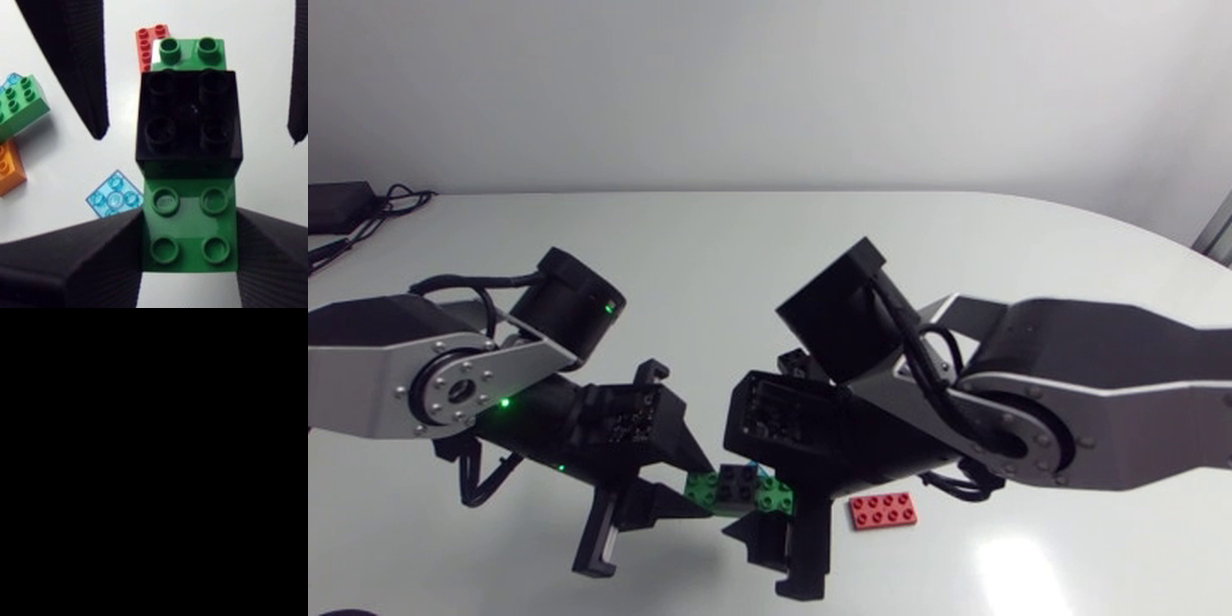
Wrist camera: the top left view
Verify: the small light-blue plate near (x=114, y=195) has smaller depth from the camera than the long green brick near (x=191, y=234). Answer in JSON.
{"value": false}
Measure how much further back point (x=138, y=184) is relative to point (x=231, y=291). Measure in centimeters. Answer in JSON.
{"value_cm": 4.3}
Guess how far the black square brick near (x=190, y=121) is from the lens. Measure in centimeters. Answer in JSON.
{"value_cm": 9.6}
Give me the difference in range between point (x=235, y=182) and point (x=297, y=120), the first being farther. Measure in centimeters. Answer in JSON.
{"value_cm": 11.4}
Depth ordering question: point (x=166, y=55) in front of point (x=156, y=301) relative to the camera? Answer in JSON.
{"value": true}
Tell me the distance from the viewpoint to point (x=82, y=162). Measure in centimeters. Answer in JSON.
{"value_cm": 23.5}
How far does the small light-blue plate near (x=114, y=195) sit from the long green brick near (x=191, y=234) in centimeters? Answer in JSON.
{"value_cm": 10.1}
